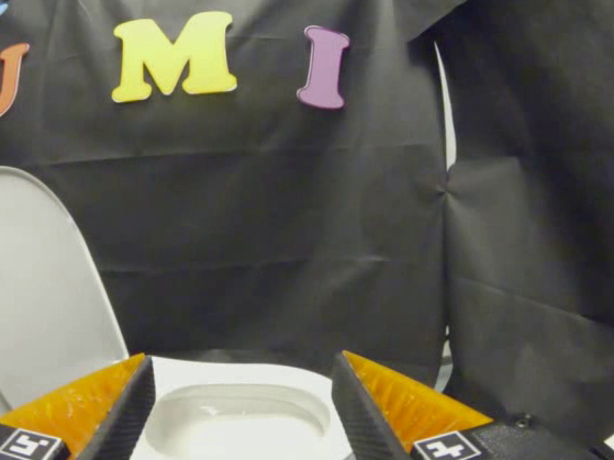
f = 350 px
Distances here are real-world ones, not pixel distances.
Operator: How far is it from the point at (365, 282) over to the point at (231, 248)?
Robot: 0.406 m
Operator: How far is the point at (502, 272) from where the picture was taken?
Robot: 0.672 m
Operator: Which of these two is further from the camera: the point at (231, 248), the point at (466, 394)?
Robot: the point at (231, 248)
Operator: distance the point at (309, 215) and the point at (352, 130)
Robot: 0.301 m
